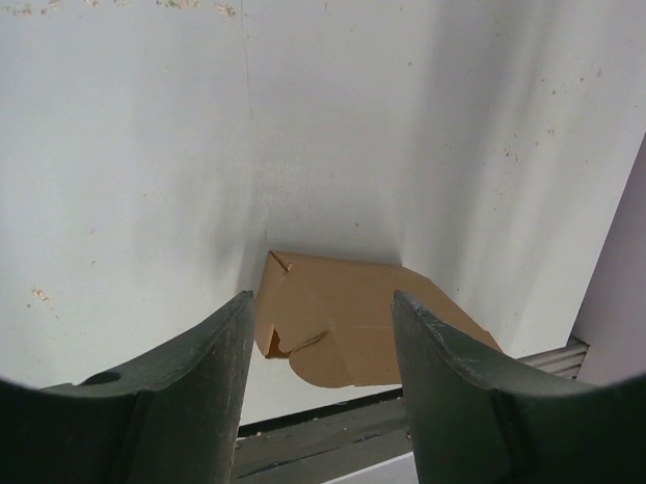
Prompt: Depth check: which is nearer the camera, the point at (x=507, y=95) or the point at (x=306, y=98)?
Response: The point at (x=306, y=98)

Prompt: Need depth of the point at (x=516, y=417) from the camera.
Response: 5.4 centimeters

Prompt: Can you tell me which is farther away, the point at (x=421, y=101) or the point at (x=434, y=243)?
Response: The point at (x=434, y=243)

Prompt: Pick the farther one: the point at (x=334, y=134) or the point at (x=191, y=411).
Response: The point at (x=334, y=134)

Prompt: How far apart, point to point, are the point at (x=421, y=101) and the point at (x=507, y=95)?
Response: 13.2 centimeters

